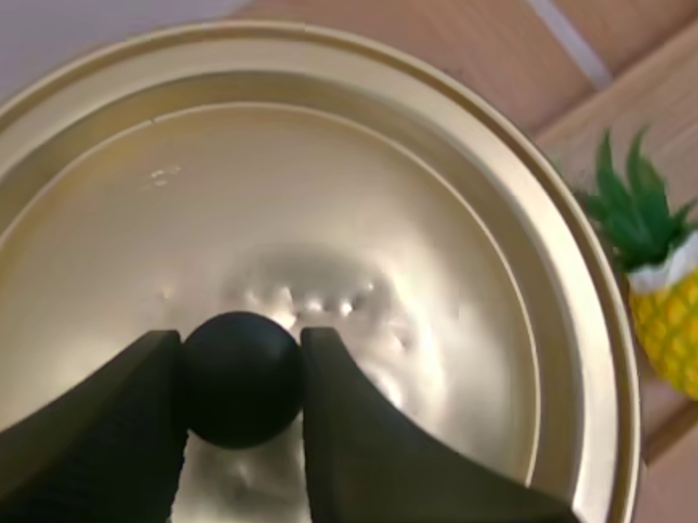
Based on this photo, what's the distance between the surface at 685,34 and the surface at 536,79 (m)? My estimate is 0.079 meters.
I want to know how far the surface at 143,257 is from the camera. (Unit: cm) Approximately 14.5 centimeters.
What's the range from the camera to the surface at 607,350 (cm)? 14.3 centimeters from the camera.
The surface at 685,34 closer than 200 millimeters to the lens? No
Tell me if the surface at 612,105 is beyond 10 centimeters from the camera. Yes
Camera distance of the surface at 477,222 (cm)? 14.9 centimeters from the camera.
